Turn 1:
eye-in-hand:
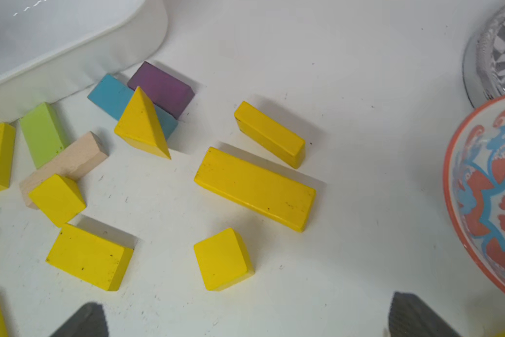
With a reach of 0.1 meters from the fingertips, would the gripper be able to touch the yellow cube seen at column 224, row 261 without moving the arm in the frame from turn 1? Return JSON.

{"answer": false}

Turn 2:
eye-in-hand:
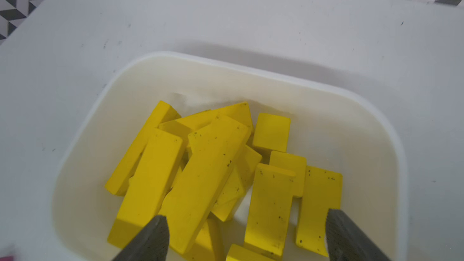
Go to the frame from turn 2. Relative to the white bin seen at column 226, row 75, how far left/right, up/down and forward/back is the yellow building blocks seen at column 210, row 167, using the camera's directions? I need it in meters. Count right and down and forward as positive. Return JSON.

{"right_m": -0.011, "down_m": 0.067, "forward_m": -0.030}

